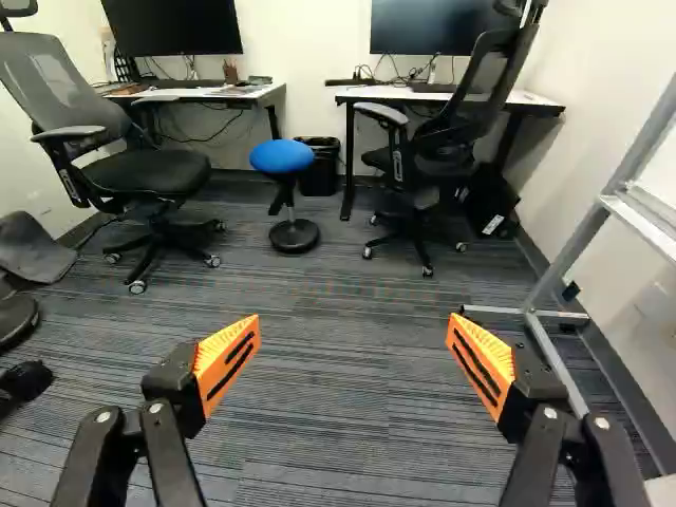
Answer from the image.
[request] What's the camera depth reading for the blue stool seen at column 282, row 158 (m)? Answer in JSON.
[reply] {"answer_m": 1.20}
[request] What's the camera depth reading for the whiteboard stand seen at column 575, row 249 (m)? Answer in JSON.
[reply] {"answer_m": 0.86}
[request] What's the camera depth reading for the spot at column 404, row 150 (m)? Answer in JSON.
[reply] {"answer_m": 1.08}
